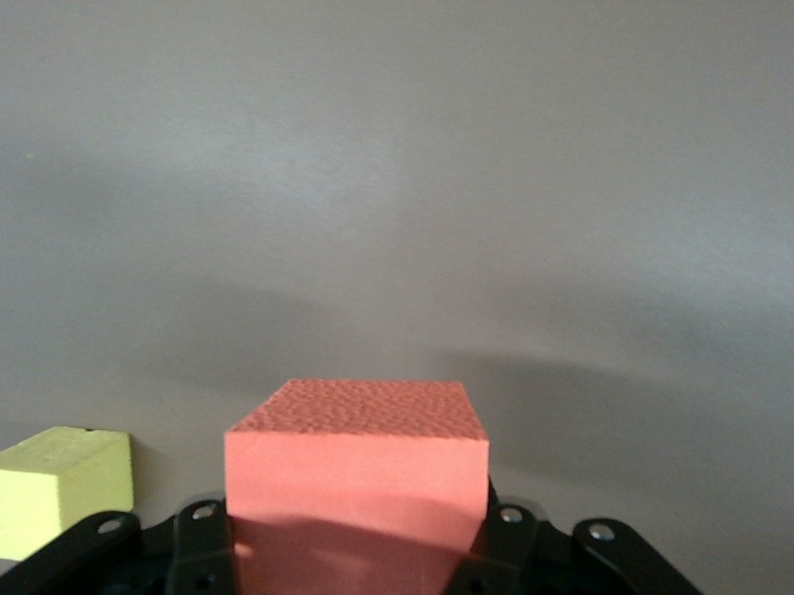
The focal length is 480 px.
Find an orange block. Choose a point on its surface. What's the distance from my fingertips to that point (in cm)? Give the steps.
Where the fingertips would meet: at (370, 484), depth ≈ 16.4 cm
Orange block: at (356, 477), depth ≈ 11.2 cm
Ahead = object depth − fingertip depth = 11.2 − 16.4 = -5.2 cm
Right of the fingertips ≈ 0.0 cm
Down from the fingertips ≈ -2.1 cm
Total distance = √(ahead² + right² + down²) = √((-5.2)² + 0.0² + (-2.1)²) = 5.6 cm
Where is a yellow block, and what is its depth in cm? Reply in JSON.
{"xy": [67, 474], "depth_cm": 28.9}
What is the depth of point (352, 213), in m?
0.299
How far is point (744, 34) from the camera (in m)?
0.259
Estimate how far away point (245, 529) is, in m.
0.115
